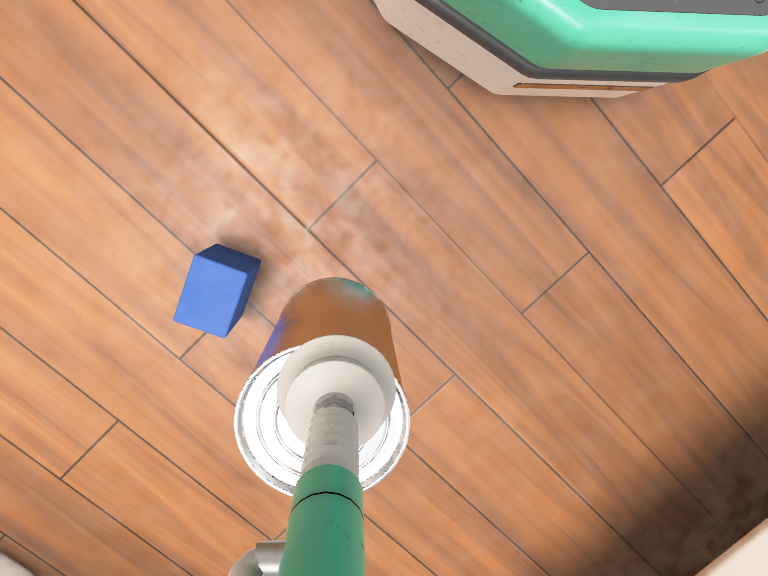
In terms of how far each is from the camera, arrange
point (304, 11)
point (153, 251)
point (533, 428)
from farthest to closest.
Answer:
point (533, 428), point (153, 251), point (304, 11)

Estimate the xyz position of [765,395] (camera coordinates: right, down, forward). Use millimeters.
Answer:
(550, 155, 713)

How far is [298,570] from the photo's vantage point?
0.303 feet

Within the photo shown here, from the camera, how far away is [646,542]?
757 mm

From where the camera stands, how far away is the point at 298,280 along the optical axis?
630 millimetres

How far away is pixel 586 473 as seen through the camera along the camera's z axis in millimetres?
722

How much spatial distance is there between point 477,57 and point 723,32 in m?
0.202

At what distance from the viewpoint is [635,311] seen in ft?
2.198

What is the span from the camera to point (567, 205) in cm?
63.1

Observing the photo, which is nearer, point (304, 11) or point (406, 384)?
point (304, 11)

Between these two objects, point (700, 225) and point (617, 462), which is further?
point (617, 462)

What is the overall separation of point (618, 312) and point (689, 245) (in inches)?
4.95

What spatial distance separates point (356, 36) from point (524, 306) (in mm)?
394

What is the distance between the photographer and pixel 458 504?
2.362ft

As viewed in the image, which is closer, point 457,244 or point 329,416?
point 329,416

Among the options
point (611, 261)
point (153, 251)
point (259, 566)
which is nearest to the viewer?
point (259, 566)

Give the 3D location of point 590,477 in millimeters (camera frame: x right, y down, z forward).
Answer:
(303, 278, 724)

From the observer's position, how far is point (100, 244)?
604 mm

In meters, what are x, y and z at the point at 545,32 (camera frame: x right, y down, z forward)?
(0.119, -0.188, 0.363)

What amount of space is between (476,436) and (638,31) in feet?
1.720

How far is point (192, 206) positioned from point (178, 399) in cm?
25.6

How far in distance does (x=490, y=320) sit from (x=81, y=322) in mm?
525

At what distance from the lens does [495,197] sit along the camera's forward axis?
623mm
